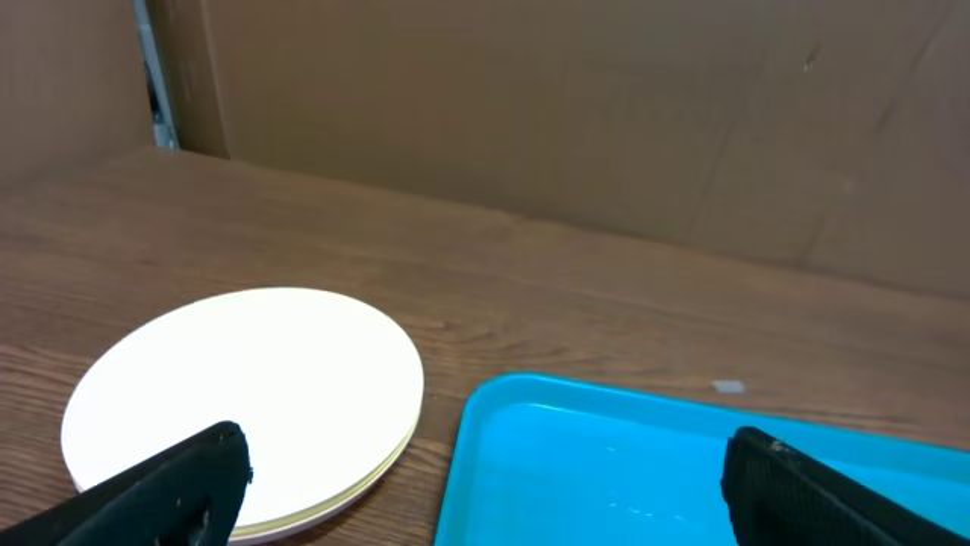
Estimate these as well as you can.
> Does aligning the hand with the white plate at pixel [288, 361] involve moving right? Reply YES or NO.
NO
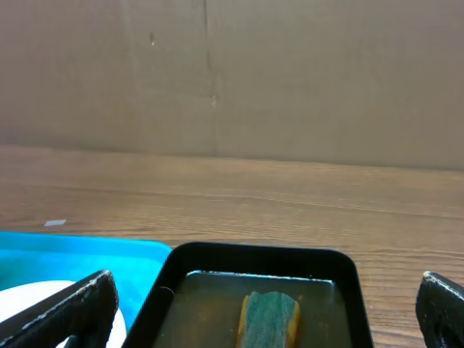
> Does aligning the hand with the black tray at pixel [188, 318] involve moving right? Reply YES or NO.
NO
